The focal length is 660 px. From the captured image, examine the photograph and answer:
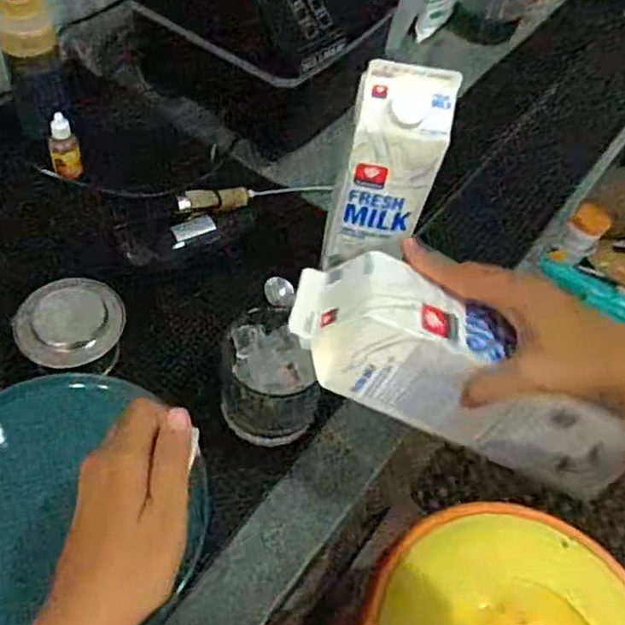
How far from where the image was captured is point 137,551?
1.026ft

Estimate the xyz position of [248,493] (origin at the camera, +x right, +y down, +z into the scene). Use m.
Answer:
(-0.053, 0.147, 0.539)

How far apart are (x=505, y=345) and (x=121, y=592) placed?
0.866ft

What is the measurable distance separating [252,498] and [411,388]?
191mm

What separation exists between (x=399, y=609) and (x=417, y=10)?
2.546 feet

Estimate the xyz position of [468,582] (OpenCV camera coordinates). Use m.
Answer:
(0.153, 0.268, 0.683)

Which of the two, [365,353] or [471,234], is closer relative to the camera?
[365,353]

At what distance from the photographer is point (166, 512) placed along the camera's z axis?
322mm

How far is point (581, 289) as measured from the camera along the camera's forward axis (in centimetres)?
156.2

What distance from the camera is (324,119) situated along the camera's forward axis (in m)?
0.773

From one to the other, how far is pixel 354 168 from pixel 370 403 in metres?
0.207

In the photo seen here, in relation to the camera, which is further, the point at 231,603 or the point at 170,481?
the point at 231,603

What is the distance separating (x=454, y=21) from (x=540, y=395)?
0.747 m

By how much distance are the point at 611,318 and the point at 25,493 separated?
4.705 ft

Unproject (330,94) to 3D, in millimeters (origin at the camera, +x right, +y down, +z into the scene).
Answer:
(19, -252, 759)

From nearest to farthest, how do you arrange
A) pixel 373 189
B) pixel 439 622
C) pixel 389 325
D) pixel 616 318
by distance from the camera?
pixel 389 325
pixel 373 189
pixel 439 622
pixel 616 318

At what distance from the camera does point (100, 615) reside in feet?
0.991

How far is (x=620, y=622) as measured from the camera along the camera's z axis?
690 millimetres

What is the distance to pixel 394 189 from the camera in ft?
1.840

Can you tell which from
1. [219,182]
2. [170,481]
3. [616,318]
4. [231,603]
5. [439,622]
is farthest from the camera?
[616,318]

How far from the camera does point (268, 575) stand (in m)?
0.521

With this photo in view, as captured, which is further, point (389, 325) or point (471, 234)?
point (471, 234)

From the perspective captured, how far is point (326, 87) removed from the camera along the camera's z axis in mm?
756
